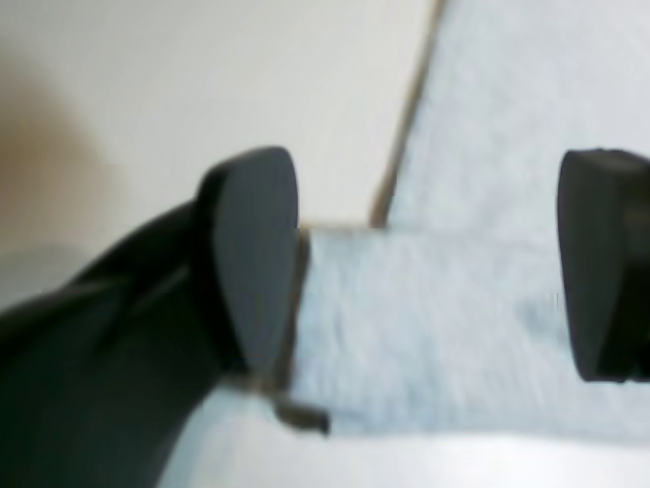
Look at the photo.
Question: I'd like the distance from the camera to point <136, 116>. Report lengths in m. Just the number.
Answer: 0.197

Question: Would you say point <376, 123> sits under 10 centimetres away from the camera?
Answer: No

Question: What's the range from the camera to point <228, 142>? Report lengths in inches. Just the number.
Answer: 8.0

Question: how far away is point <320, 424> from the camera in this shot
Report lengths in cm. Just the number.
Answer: 19.2

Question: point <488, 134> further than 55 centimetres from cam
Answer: No

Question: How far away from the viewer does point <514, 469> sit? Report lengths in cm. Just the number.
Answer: 20.6

